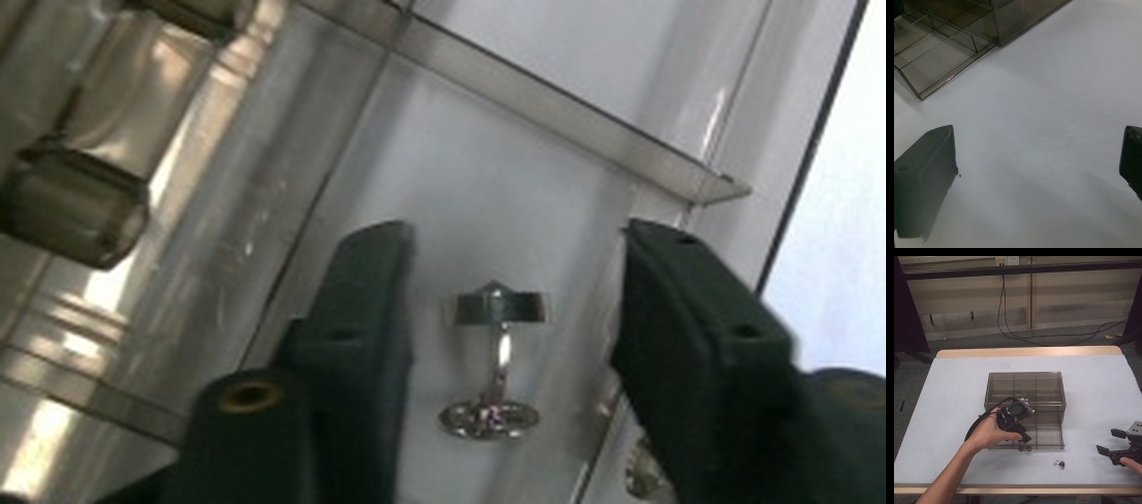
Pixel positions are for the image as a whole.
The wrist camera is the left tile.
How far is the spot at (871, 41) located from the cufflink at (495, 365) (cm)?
Best guess: 10.6 cm.
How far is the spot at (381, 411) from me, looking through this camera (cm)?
Depth: 7.0 cm.
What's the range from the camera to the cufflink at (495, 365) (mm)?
I'd say 121 mm.
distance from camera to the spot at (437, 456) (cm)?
It's about 12.2 cm away.
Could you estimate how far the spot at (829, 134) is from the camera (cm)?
Depth: 14.2 cm.
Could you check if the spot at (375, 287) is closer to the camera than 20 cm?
Yes
